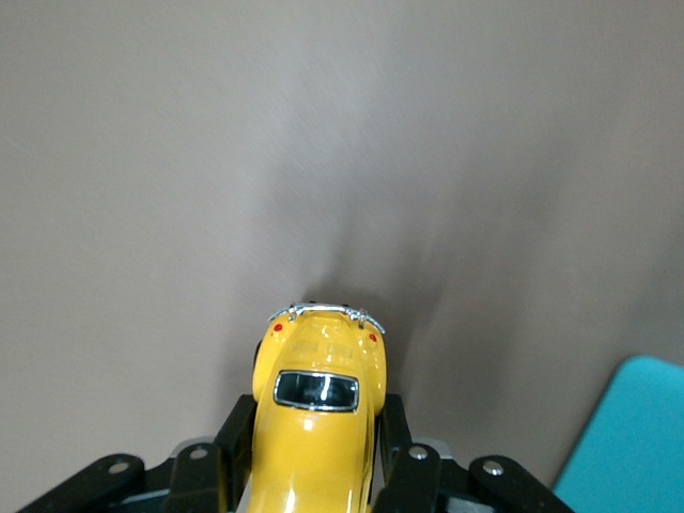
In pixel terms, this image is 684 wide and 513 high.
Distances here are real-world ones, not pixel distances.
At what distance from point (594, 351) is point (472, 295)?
0.06 metres

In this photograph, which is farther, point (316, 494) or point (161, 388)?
point (161, 388)

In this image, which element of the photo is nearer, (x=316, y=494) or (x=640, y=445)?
(x=316, y=494)

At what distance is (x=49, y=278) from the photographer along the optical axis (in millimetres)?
190

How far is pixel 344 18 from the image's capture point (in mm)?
179

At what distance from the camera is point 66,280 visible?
0.19m

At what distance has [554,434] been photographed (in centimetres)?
19.2

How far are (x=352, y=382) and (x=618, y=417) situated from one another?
0.453ft

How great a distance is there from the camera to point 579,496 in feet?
0.63

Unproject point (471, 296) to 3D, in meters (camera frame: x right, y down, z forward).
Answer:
(0.058, 0.016, 0.188)

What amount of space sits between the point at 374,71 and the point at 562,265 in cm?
12.1

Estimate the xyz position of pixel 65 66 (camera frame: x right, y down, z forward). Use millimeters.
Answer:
(-124, -86, 182)

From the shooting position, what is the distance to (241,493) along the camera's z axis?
0.436 ft

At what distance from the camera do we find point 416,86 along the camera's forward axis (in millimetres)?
181

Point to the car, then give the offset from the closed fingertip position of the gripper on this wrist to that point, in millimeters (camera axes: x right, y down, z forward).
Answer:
(317, 422), offset (2, -12, -35)

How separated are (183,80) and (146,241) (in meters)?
0.07

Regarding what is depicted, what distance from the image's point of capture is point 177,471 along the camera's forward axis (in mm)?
104
